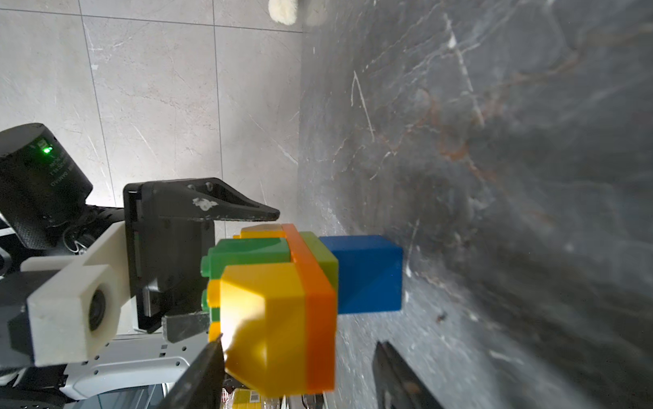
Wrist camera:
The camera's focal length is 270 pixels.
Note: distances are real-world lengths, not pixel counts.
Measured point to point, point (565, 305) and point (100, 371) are 511 mm apart.
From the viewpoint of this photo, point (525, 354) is 82 mm away.
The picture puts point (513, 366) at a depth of 86 mm.
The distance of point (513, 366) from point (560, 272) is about 32 mm.
